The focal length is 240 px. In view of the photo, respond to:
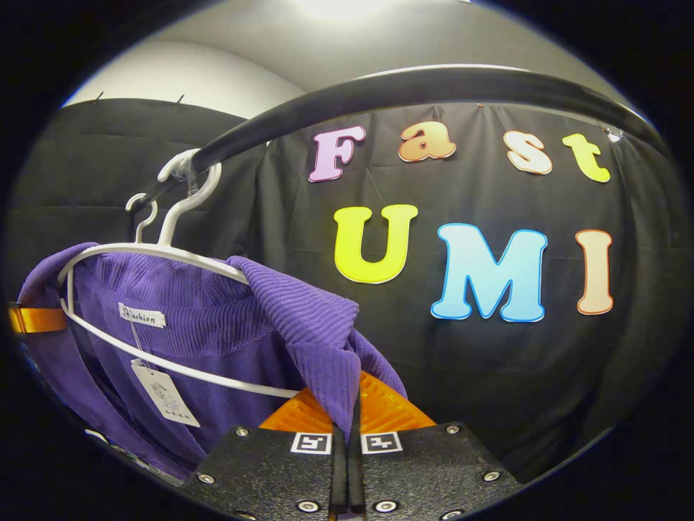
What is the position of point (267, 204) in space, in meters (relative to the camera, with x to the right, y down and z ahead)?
(-0.389, -0.312, 1.054)

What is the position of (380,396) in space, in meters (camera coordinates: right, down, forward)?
(0.017, 0.078, 0.098)

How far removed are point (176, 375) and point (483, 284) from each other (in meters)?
0.701

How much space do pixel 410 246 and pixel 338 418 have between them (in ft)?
2.247

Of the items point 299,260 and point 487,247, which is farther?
point 299,260

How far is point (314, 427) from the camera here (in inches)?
2.94

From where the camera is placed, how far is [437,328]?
623mm

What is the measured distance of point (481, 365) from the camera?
539mm

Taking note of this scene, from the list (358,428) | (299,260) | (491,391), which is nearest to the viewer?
(358,428)

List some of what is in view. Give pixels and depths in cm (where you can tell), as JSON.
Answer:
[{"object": "hanger", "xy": [157, 250]}, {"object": "rail", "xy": [387, 87]}, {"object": "sweater", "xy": [192, 325], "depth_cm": 15.4}, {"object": "paper tag", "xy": [164, 394]}]

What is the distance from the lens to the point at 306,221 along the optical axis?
96.2cm

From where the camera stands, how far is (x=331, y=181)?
37.22 inches

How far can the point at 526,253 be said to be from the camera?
20.96 inches

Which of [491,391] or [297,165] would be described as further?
[297,165]

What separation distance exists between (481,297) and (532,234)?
27.6 centimetres

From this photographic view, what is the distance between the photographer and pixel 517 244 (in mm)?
551

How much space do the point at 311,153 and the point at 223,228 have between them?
0.621 meters

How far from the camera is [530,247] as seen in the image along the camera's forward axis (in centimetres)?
52.9
